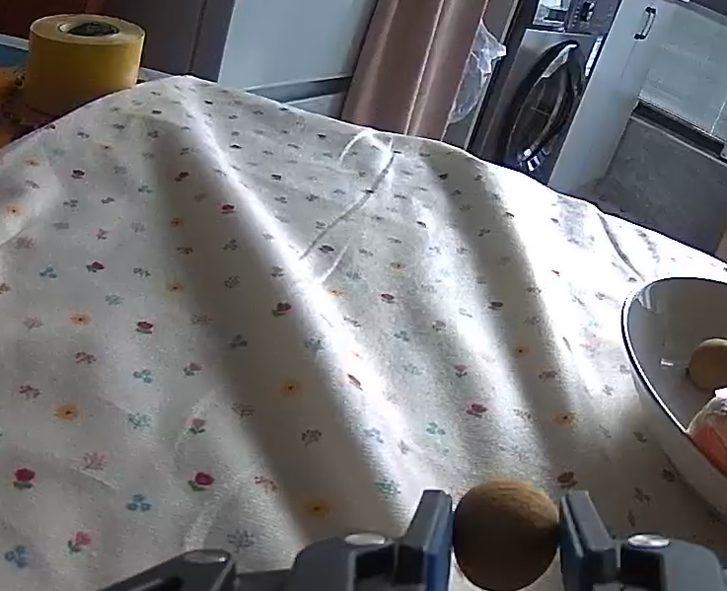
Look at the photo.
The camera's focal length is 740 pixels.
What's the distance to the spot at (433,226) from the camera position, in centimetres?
42.1
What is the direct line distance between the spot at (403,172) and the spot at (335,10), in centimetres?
71.9
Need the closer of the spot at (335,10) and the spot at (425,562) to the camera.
spot at (425,562)
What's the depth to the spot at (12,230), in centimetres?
30.0
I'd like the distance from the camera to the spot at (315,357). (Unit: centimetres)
26.7
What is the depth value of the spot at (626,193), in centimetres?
276.9
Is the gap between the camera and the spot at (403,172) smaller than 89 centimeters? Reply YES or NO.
YES
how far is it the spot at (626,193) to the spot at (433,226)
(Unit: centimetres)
257.7
